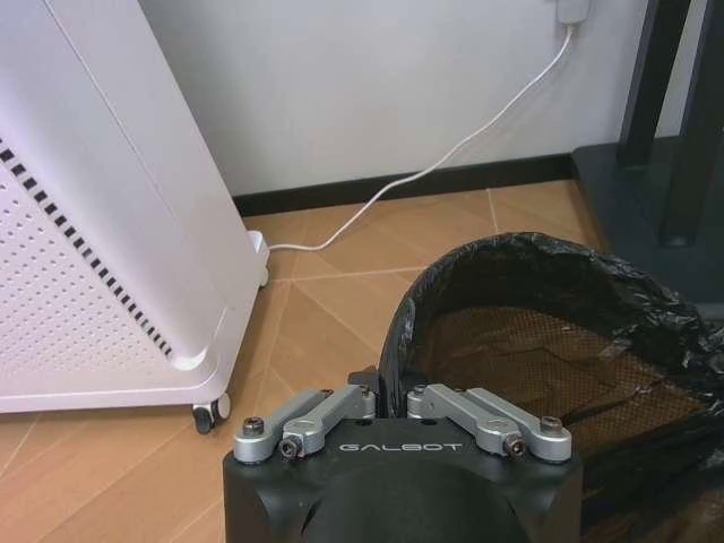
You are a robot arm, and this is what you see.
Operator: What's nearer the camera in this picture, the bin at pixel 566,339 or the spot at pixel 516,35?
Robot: Should be the bin at pixel 566,339.
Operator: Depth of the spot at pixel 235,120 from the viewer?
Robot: Roughly 914 millimetres.
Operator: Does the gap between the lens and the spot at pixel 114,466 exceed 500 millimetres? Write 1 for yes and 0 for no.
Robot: 1
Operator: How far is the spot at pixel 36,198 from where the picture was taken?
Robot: I'd estimate 407 millimetres.
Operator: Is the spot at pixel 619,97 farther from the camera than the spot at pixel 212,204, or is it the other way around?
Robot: That's the spot at pixel 619,97.
